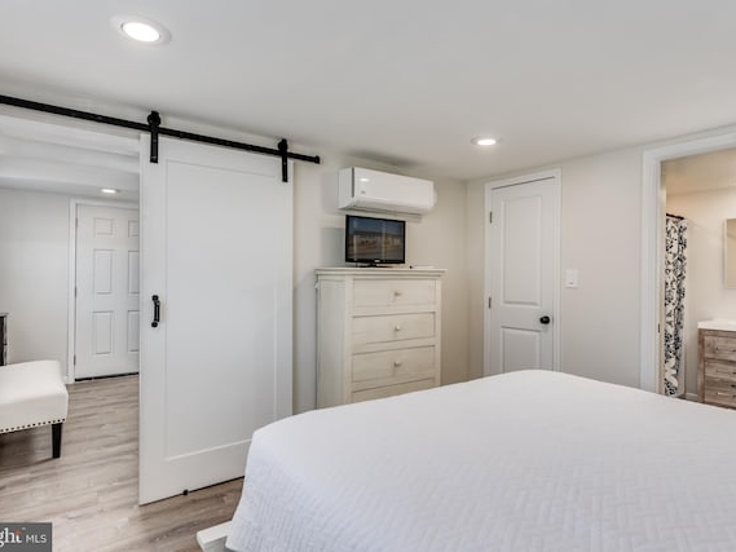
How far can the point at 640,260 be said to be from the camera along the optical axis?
2.81 meters

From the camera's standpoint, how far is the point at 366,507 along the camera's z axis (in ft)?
3.29

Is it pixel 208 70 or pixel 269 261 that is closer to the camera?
pixel 208 70

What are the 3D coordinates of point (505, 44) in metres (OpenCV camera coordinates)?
(0.52, -0.88, 1.64)

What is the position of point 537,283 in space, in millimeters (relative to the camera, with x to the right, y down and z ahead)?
(1362, 62, 3452)

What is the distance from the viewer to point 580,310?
125 inches

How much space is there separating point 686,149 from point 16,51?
11.4 feet

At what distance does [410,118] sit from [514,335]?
2.06 metres

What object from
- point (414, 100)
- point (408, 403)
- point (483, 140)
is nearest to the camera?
point (408, 403)

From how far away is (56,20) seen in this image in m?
1.54

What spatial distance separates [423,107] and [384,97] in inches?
9.7

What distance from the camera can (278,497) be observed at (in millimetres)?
1221

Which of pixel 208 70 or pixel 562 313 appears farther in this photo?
pixel 562 313

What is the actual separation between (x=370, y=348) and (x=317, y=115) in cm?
147

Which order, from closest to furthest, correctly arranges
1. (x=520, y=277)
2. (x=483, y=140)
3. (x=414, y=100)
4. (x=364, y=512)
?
(x=364, y=512), (x=414, y=100), (x=483, y=140), (x=520, y=277)

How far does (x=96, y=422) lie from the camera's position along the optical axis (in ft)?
12.6

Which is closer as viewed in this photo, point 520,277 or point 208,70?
point 208,70

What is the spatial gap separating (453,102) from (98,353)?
5203mm

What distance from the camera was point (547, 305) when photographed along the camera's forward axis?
3379mm

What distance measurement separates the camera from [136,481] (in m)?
2.74

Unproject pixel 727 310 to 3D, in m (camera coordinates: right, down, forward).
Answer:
(3.37, 0.33, 3.99)

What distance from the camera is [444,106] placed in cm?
227

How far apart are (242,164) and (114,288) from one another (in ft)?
12.0
